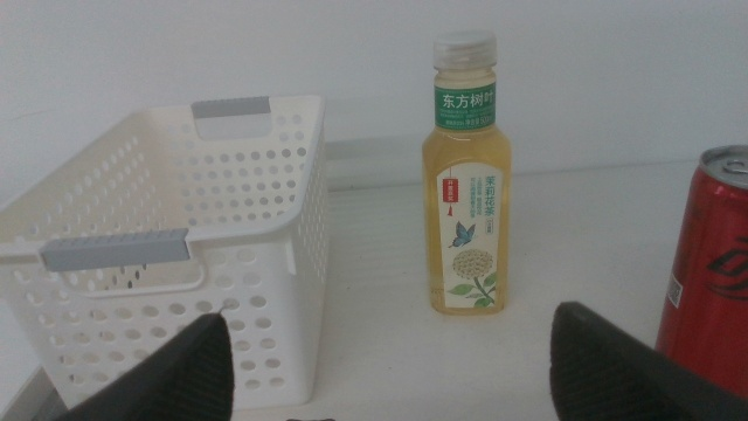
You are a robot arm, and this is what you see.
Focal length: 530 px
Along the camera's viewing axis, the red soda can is 0.282 meters out.
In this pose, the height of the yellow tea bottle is 0.203 meters.
